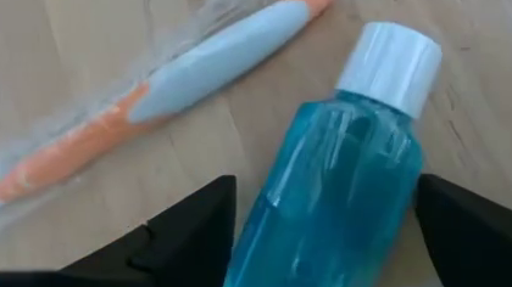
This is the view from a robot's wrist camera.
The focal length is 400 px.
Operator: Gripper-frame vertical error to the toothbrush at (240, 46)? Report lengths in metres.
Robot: up by 0.038 metres
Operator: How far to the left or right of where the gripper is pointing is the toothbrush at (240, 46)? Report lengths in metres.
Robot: left by 0.022 metres
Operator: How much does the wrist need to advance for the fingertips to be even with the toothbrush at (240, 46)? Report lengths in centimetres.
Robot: approx. 0.6 centimetres
